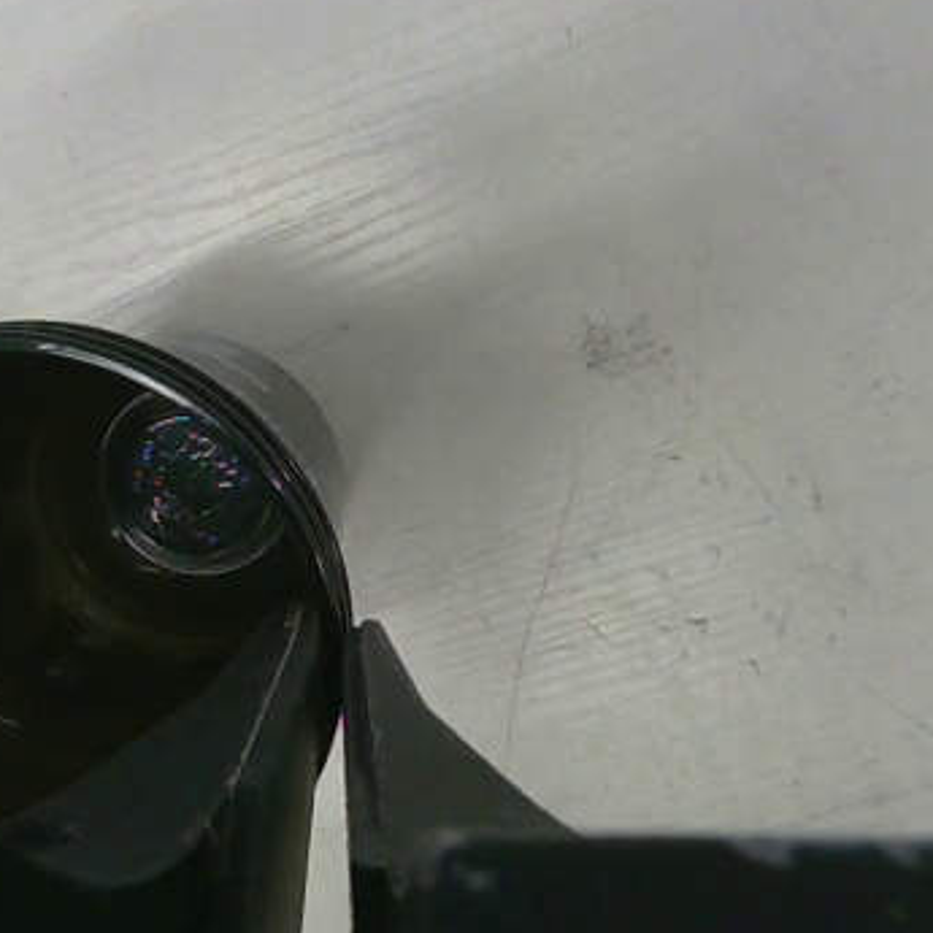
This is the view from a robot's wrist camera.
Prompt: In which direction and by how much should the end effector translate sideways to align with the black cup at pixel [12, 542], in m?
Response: left by 0.062

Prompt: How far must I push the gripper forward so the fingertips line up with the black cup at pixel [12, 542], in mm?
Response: 41

